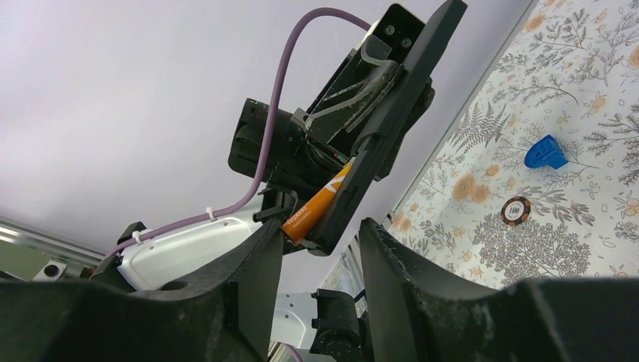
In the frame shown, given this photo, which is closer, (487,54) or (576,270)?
(576,270)

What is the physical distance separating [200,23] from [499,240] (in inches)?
23.56

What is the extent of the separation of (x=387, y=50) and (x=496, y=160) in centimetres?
32.1

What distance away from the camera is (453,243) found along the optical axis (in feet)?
1.613

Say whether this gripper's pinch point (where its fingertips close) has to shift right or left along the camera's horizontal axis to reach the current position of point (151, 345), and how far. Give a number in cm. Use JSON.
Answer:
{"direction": "left", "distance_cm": 2.2}

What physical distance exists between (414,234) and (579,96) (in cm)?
31.5

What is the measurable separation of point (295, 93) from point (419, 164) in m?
0.311

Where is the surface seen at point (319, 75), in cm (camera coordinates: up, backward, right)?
(21.5, -64.4, -0.7)

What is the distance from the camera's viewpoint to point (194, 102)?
24.75 inches

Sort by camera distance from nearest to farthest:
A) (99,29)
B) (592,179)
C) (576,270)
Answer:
(576,270) → (592,179) → (99,29)

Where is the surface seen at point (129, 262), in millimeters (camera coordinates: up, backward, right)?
(-86, -357, -214)

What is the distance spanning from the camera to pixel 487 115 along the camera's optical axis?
0.545 m

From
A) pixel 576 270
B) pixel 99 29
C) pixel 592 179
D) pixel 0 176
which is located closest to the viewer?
pixel 576 270

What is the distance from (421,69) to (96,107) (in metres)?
0.659

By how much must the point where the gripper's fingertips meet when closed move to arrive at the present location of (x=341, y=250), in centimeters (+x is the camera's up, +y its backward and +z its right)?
(-14.3, -66.0, 4.8)

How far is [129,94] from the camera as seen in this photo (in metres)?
0.606

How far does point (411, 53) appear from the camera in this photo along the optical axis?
17.3 cm

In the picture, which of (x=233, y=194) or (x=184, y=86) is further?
(x=233, y=194)

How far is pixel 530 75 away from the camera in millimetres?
496

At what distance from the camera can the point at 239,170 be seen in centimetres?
32.2

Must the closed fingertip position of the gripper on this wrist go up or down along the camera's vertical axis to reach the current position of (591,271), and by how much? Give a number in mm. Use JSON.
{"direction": "down", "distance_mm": 66}

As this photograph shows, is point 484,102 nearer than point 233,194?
Yes

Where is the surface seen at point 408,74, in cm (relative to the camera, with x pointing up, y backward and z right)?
(5.2, -15.4, 4.0)

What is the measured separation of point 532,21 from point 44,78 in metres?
0.856

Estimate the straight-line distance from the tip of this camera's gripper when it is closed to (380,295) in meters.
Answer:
0.060

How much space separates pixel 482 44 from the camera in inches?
26.16

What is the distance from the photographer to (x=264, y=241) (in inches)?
4.32
